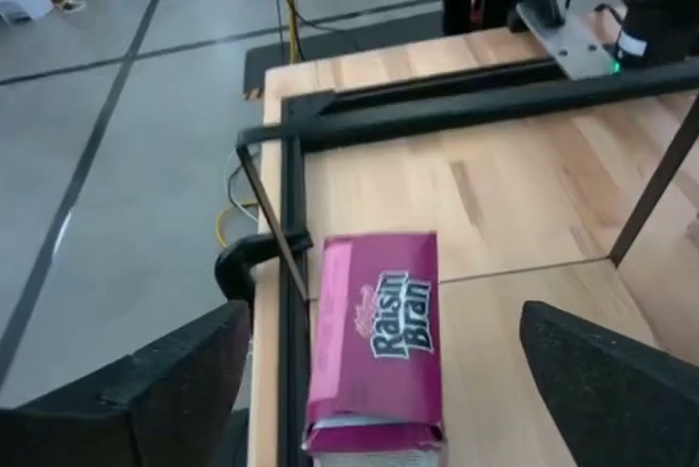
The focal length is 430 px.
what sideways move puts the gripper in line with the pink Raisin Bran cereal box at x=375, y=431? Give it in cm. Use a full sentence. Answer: The off-center distance of the pink Raisin Bran cereal box at x=375, y=431 from the gripper centerline is 0.3 cm to the left.
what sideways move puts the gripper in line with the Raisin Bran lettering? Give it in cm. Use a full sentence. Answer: The off-center distance of the Raisin Bran lettering from the gripper centerline is 0.7 cm to the right.
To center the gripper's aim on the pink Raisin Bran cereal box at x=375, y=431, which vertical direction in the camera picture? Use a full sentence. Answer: Per the wrist feed, pointing the jaws at the pink Raisin Bran cereal box at x=375, y=431 needs a move down.
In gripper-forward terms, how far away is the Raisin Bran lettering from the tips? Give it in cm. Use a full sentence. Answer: The Raisin Bran lettering lies ahead of the gripper tips, along the gripper axis, by 2.5 cm.
